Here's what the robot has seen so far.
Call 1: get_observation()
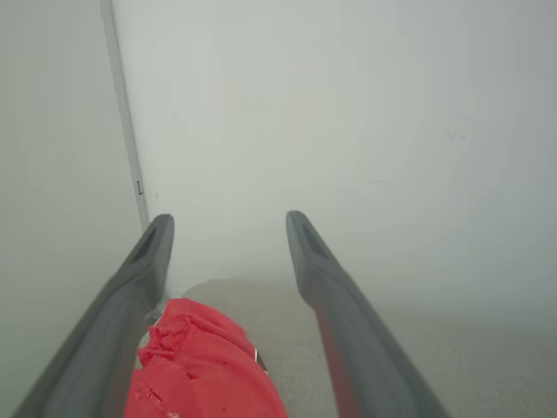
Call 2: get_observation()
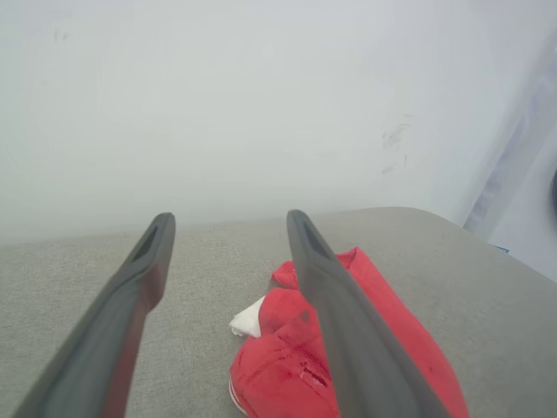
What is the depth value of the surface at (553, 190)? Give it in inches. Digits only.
42.5

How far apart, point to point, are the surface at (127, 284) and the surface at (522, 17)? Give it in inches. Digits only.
44.3

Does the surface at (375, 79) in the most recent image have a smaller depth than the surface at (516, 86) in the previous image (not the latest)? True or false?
false

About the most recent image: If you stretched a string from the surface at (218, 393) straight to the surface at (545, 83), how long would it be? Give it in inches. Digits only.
48.2

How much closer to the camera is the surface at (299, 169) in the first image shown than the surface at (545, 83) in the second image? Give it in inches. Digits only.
11.8

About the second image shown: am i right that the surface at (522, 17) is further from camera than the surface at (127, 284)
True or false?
true

